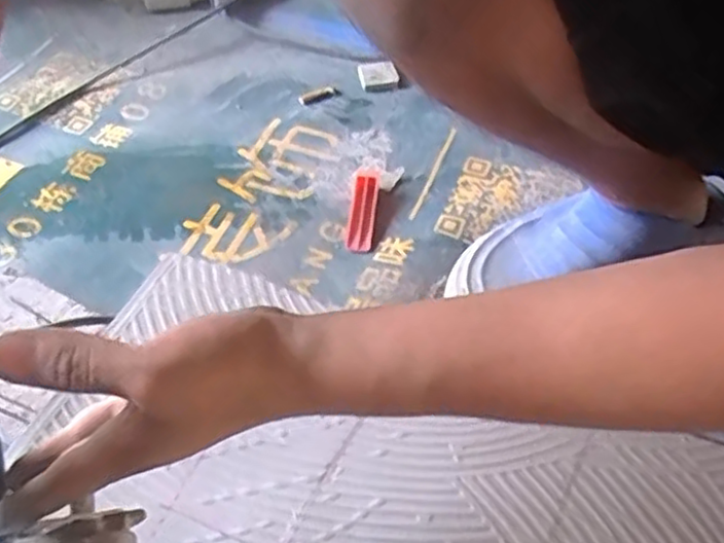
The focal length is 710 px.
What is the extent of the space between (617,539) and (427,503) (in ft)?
0.364

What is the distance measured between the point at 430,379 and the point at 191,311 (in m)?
0.281

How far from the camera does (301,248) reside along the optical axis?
0.637 m

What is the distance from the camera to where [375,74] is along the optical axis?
791 mm

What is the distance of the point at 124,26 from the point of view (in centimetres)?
85.9

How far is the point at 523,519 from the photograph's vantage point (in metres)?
0.422

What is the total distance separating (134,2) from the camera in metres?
0.881

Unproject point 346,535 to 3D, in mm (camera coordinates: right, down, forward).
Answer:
(-9, 154, 417)

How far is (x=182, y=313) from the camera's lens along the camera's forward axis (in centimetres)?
52.2

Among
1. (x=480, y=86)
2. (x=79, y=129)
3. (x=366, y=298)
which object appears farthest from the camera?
(x=79, y=129)

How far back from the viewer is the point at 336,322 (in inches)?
12.11

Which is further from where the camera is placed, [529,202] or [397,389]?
[529,202]

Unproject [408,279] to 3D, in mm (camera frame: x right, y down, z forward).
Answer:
(40, 7, 605)

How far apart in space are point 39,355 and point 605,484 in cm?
33.1

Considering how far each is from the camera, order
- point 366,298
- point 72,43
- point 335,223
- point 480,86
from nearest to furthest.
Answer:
point 480,86, point 366,298, point 335,223, point 72,43

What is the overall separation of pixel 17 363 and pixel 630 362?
0.233 metres

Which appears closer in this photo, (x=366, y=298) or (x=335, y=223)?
(x=366, y=298)

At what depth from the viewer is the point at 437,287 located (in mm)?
601

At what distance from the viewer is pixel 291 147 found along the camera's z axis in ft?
2.373

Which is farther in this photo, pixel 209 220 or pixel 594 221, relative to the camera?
pixel 209 220

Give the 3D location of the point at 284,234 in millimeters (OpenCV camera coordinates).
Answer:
(-70, -33, 643)

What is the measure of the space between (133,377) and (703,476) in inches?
13.79

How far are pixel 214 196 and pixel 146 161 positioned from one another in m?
0.090
